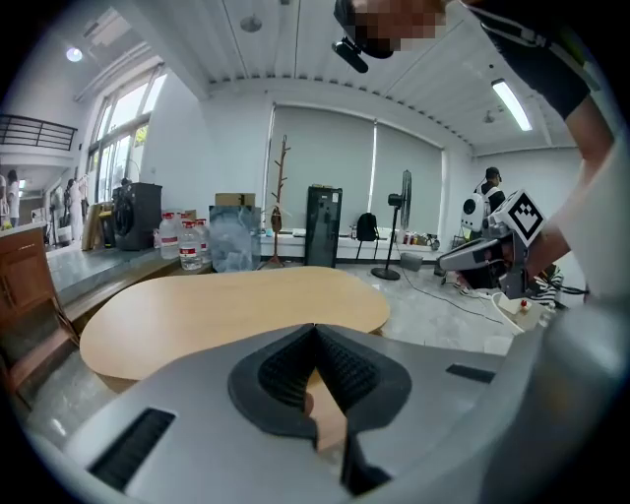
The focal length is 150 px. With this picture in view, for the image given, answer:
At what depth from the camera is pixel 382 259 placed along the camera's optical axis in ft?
8.206

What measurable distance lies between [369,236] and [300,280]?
207.5 centimetres

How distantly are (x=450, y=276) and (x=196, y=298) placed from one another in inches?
127.19

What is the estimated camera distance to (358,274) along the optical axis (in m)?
2.012

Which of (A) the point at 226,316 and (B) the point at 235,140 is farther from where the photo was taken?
(B) the point at 235,140

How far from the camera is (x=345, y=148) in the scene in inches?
84.54

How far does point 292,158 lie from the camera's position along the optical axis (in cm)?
209.6

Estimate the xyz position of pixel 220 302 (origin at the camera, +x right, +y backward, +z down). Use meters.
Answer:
(-0.286, -0.407, 0.157)

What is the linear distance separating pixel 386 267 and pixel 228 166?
272.3 centimetres

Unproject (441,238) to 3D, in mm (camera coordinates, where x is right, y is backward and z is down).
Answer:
(2741, -2626, -288)

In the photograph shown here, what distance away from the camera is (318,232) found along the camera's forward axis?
1718mm

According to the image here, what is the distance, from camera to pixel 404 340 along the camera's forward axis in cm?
82.8

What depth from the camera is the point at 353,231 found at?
2452 mm

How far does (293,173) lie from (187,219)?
165.1 centimetres

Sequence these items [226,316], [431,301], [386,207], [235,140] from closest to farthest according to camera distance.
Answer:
[226,316] < [431,301] < [235,140] < [386,207]

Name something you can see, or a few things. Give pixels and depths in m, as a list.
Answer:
- tabletop [231,305]: 0.401 m

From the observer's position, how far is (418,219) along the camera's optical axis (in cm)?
262.5

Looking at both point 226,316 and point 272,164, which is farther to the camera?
point 272,164
